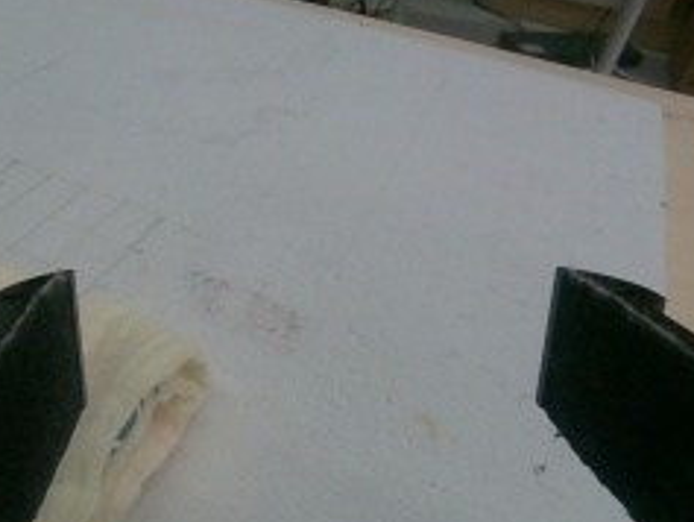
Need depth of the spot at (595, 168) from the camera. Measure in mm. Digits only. 348
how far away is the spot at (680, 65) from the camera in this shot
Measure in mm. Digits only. 2208
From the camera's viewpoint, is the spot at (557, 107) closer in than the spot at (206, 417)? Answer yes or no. No.
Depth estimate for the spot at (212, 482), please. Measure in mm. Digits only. 173
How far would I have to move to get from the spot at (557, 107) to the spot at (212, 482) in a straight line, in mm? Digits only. 316
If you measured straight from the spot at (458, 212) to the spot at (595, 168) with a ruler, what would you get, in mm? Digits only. 95
